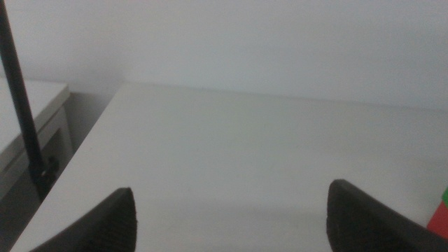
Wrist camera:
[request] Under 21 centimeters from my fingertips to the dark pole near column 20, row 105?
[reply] No
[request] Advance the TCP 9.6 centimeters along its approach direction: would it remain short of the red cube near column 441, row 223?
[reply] Yes
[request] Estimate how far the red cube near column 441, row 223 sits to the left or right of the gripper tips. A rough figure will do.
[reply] 23 centimeters right.
